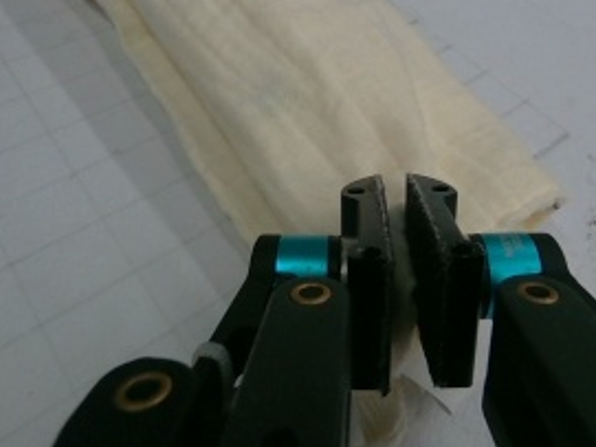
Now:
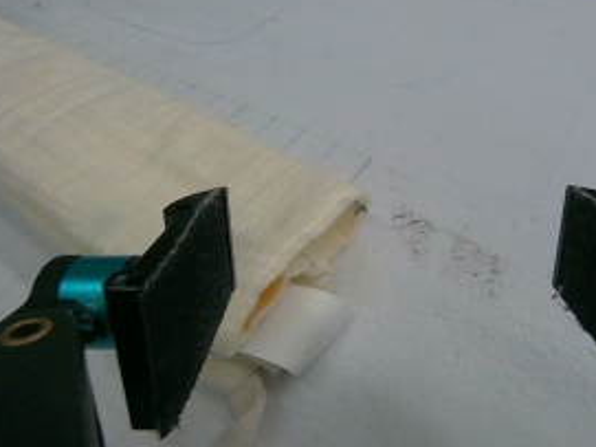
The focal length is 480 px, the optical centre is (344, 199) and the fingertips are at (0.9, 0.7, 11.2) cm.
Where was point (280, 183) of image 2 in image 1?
[463, 137]
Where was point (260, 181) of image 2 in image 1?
[442, 125]
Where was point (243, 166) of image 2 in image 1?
[421, 97]
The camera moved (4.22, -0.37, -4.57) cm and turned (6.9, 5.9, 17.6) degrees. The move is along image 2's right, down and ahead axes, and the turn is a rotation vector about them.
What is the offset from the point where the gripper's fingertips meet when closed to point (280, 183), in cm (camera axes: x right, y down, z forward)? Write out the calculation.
In image 1: (463, 137)
Lens distortion: small
Corrected for the turn = (463, 137) rotated by (-6.9, -5.9, -17.6) degrees = (397, 170)
Parallax in x = 397 - 280 = 117 px
Pixels from centre = 397 - 344 = 53 px
Depth = (focal length · move right - pixels from centre · move ahead) / parallax = (480 · 4.22 - 53 · (-4.57)) / 117 = (2025.6 - (-242.21)) / 117 = 2267.81 / 117 = 19.4 cm
Right of the camera = (x - centre x) · depth / focal length = (280 - 344) · 19.4 / 480 = -2.6 cm
Down from the camera = (y - centre y) · depth / focal length = (183 - 199) · 19.4 / 480 = -0.6 cm
From the fingertips = (right, down, depth) - fingertips = (-2.6, -0.6, 19.4) - (0.9, 0.7, 11.2) = (-3.5, -1.3, 8.2) cm
Between the fingers? no
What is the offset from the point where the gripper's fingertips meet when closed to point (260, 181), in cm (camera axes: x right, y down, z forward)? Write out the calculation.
In image 1: (442, 125)
Lens distortion: small
Corrected for the turn = (442, 125) rotated by (-6.9, -5.9, -17.6) degrees = (374, 165)
Parallax in x = 374 - 260 = 114 px
Pixels from centre = 374 - 344 = 30 px
Depth = (focal length · move right - pixels from centre · move ahead) / parallax = (480 · 4.22 - 30 · (-4.57)) / 114 = (2025.6 - (-137.1)) / 114 = 2162.7 / 114 = 19.0 cm
Right of the camera = (x - centre x) · depth / focal length = (260 - 344) · 19.0 / 480 = -3.3 cm
Down from the camera = (y - centre y) · depth / focal length = (181 - 199) · 19.0 / 480 = -0.7 cm
From the fingertips = (right, down, depth) - fingertips = (-3.3, -0.7, 19.0) - (0.9, 0.7, 11.2) = (-4.2, -1.4, 7.8) cm
Between the fingers? no
